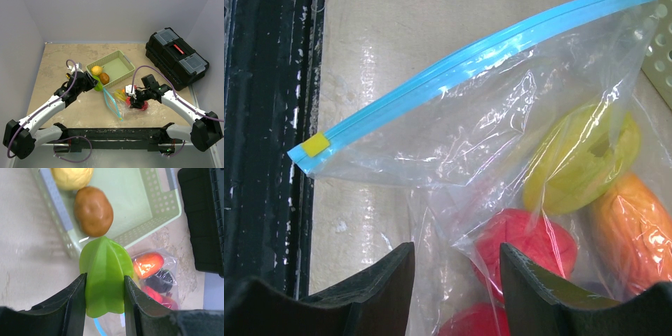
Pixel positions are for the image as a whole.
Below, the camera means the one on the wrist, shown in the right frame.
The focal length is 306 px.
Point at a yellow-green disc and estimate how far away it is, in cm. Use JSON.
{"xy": [583, 157], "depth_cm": 19.4}
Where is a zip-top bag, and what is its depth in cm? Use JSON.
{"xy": [474, 139], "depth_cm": 24.8}
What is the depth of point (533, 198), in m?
0.201
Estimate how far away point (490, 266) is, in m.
0.180
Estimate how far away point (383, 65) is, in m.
0.258
